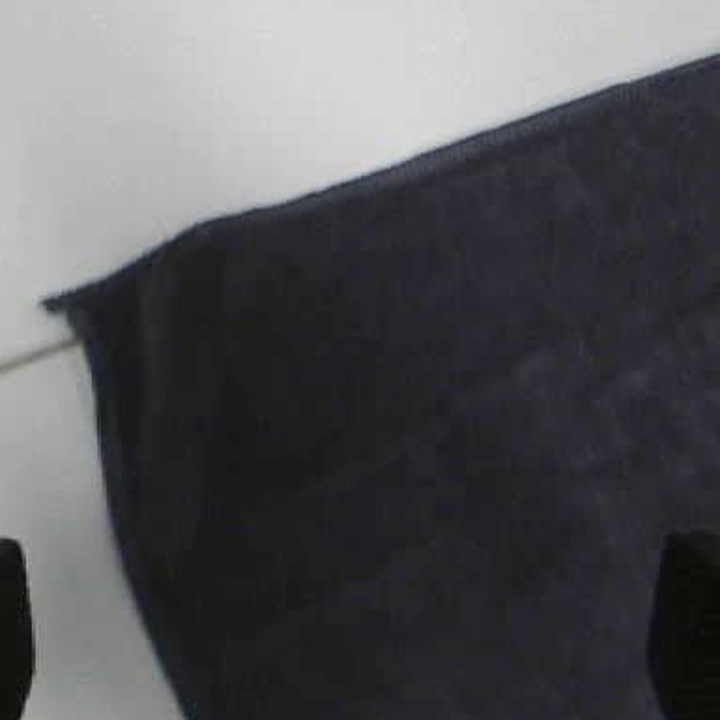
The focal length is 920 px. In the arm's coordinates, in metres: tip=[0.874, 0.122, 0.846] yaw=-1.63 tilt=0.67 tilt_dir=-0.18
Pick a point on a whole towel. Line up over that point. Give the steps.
Whole towel: at (417, 404)
Going straight down, the gripper lands at: (287, 621)
Gap right in the picture: about 0.034 m
Gap up in the picture: about 0.058 m
Picture right, in the arm's axes = (cos(yaw), sin(yaw)) = (cos(-1.63), sin(-1.63)) = (-0.059, -0.998)
Picture up, in the arm's axes = (-sin(yaw), cos(yaw)) = (0.998, -0.059)
Move = gap right * picture right + gap up * picture up = 0.034 * (-0.059, -0.998) + 0.058 * (0.998, -0.059) = (0.056, -0.037) m
Goal = tip + move = (0.874, 0.122) + (0.056, -0.037) = (0.930, 0.085) m
Length of the move = sqrt(0.056^2 + (-0.037)^2) = 0.067 m
Already lined up (within 0.02 m)? 0.067 >= 0.02, so no
